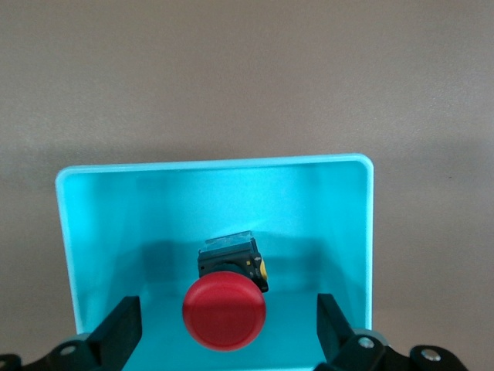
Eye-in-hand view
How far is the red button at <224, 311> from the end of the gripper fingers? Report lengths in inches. approximately 1.3 in
